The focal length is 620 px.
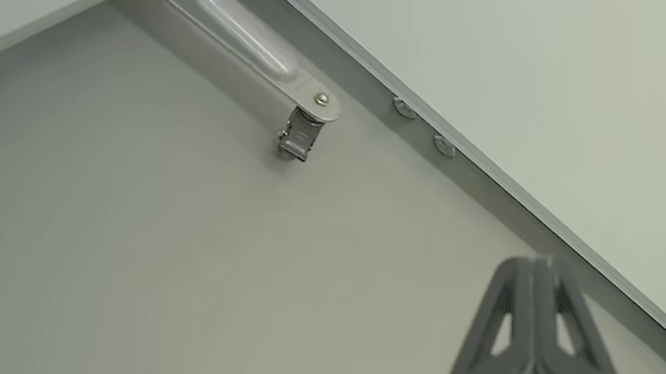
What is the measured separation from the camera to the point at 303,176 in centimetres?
70.8

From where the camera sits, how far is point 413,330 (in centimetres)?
65.7

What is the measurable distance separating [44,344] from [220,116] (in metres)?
0.288

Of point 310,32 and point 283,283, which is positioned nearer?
point 283,283

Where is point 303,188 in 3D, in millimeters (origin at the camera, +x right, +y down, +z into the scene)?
(-28, 1, 699)

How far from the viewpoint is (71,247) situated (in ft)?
1.829

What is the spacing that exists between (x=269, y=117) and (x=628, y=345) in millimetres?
576

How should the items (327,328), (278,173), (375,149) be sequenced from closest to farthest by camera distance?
(327,328)
(278,173)
(375,149)

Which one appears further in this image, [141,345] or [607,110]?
[607,110]

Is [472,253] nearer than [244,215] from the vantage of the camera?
No

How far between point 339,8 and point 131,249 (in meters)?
0.345

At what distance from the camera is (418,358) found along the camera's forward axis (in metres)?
0.639

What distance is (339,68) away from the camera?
820 millimetres

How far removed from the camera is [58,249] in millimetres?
553

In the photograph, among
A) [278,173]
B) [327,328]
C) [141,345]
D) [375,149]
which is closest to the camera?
[141,345]

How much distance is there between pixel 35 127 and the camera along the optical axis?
60.6 cm

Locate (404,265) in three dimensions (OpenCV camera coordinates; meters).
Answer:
(0.079, 0.087, 0.704)

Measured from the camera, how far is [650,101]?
0.620m

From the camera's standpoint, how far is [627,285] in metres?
0.768

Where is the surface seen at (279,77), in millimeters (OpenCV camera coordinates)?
(-48, -109, 666)

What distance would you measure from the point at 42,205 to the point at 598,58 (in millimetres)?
528

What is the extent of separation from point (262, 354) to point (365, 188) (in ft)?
0.807
